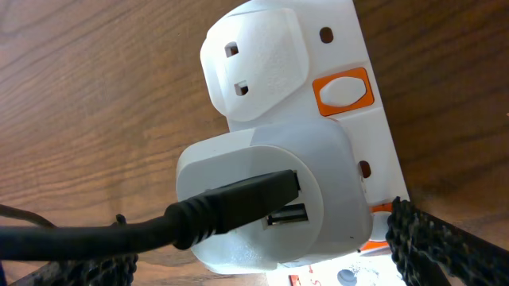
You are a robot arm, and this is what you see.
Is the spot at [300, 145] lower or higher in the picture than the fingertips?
higher
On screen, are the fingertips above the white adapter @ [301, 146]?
no
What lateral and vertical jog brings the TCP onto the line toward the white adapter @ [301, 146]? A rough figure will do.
right 0.01 m and up 0.04 m
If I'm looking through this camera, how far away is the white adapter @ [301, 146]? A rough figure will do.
roughly 0.08 m
